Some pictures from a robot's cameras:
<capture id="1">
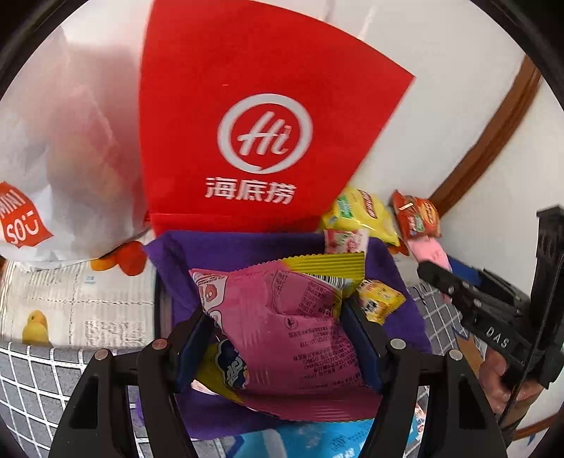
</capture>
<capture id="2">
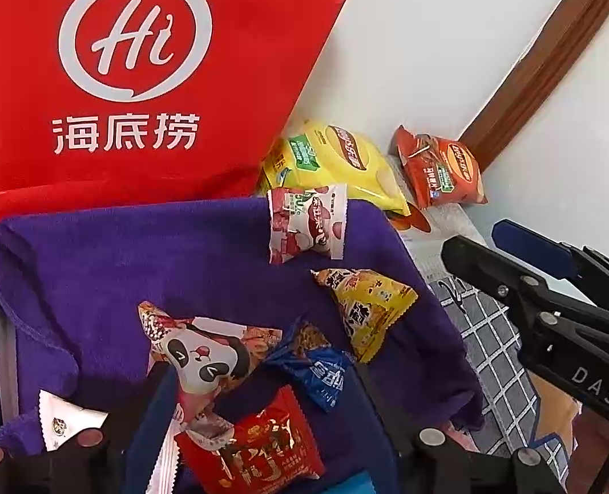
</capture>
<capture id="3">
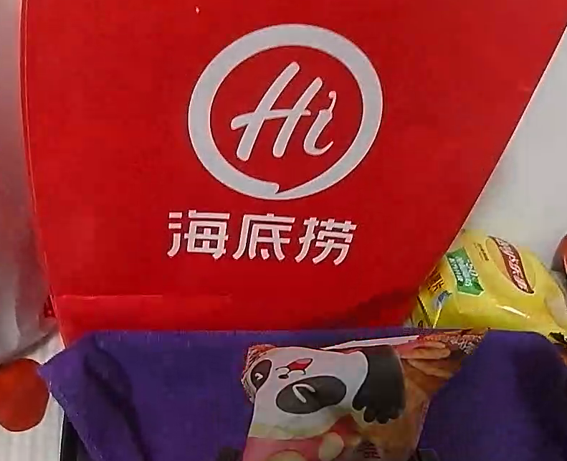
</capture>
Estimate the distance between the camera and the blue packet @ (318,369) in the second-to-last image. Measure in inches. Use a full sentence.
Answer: Looking through the camera, the blue packet @ (318,369) in the second-to-last image is about 8.8 inches away.
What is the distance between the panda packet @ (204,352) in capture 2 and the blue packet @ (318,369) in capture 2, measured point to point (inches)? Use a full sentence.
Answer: The direct distance between the panda packet @ (204,352) in capture 2 and the blue packet @ (318,369) in capture 2 works out to 3.6 inches.
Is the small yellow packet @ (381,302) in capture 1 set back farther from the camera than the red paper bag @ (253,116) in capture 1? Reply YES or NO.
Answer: YES
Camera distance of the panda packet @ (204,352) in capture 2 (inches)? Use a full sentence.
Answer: The distance from the camera to the panda packet @ (204,352) in capture 2 is 6.2 inches.
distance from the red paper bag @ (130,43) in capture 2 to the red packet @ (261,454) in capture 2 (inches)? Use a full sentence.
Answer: The segment joining the red paper bag @ (130,43) in capture 2 and the red packet @ (261,454) in capture 2 has a length of 8.6 inches.
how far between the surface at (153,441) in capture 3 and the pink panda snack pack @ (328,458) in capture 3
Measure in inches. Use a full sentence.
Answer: From the surface at (153,441) in capture 3 to the pink panda snack pack @ (328,458) in capture 3 it is 6.0 inches.
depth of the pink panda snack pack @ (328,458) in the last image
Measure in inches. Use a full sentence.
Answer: The distance between the lens and the pink panda snack pack @ (328,458) in the last image is 3.3 inches.
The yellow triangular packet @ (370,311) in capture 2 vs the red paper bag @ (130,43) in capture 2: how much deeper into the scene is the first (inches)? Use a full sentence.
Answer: Seen from the camera, the yellow triangular packet @ (370,311) in capture 2 lies further off than the red paper bag @ (130,43) in capture 2 by about 3.9 inches.
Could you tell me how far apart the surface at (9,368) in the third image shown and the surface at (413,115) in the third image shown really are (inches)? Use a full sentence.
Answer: From the surface at (9,368) in the third image shown to the surface at (413,115) in the third image shown it is 10.4 inches.
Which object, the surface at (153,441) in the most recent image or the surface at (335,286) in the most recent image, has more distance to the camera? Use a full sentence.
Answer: Given the surface at (153,441) in the most recent image and the surface at (335,286) in the most recent image, the farther one from the lens is the surface at (335,286) in the most recent image.
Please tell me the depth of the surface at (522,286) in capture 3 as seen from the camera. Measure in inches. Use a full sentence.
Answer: The estimated depth of the surface at (522,286) in capture 3 from the camera is 13.3 inches.
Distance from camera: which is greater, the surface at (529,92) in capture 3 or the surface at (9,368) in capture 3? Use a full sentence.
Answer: Depth comparison of the surface at (529,92) in capture 3 and the surface at (9,368) in capture 3: the farther is the surface at (9,368) in capture 3.
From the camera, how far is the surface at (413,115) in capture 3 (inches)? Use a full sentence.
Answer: In camera coordinates, the surface at (413,115) in capture 3 has a depth of 7.7 inches.
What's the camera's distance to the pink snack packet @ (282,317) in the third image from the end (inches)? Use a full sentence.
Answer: From the look of it, the pink snack packet @ (282,317) in the third image from the end is 3.5 inches from the camera.
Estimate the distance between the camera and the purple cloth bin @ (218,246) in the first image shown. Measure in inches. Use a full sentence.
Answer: The scene depth at the purple cloth bin @ (218,246) in the first image shown is 9.8 inches.
